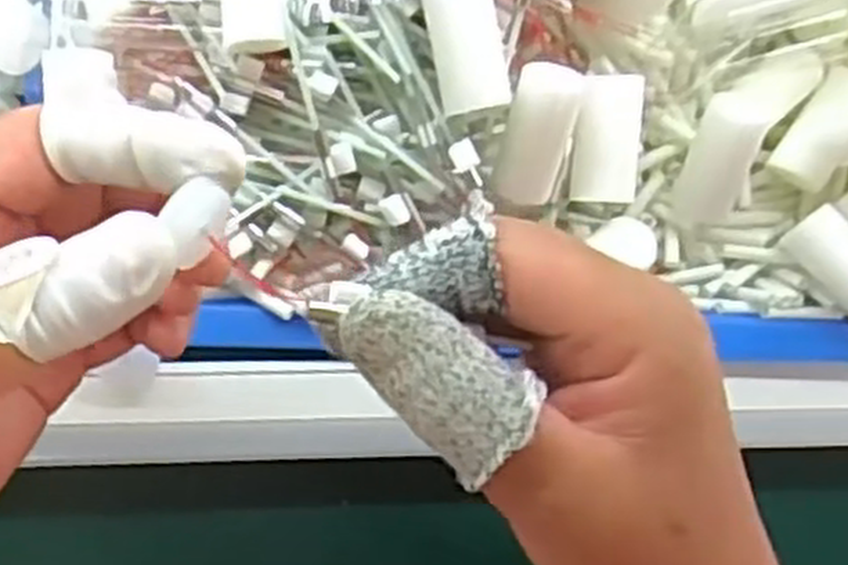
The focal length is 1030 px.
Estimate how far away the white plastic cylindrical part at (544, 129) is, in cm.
32.2
